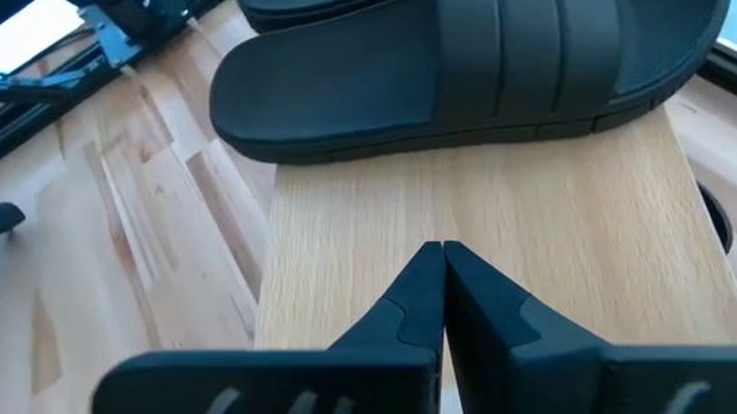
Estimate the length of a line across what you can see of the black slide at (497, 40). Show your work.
Actual size ≈ 24.9 cm
Opposite edges: (218, 69), (723, 17)
Size in pixels = sqrt((723 - 218)^2 + (69 - 17)^2) = 508 px
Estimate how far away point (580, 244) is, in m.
0.18
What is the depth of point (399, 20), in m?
0.23
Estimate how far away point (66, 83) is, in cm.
58.3
